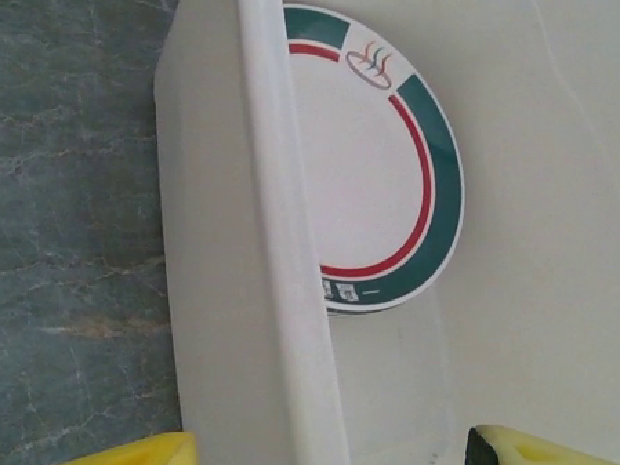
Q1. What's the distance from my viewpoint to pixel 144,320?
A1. 0.288 m

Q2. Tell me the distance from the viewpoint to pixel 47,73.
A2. 0.302 m

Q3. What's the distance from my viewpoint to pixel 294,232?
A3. 0.138 m

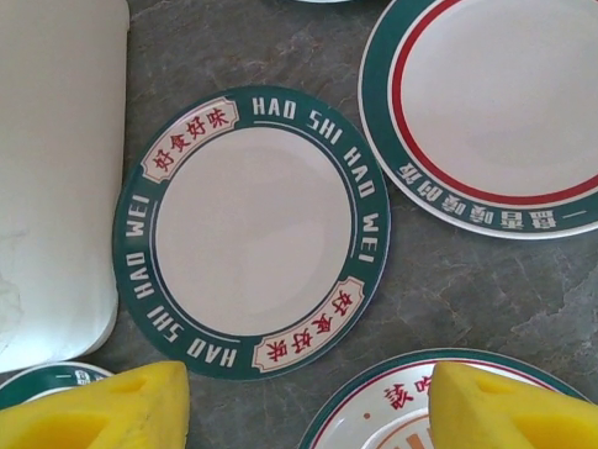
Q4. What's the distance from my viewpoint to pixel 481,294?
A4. 0.263 m

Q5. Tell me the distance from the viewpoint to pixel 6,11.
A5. 0.247 m

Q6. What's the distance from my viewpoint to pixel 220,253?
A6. 0.307 m

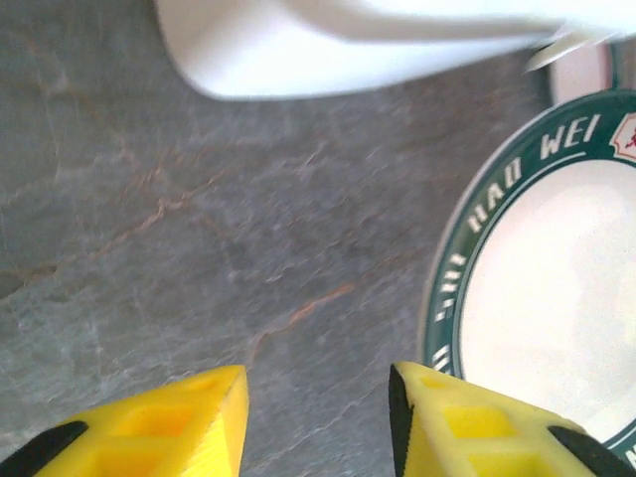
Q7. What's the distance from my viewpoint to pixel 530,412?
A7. 0.066 m

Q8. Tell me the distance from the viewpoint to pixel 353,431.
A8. 0.278 m

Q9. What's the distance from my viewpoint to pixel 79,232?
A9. 0.176 m

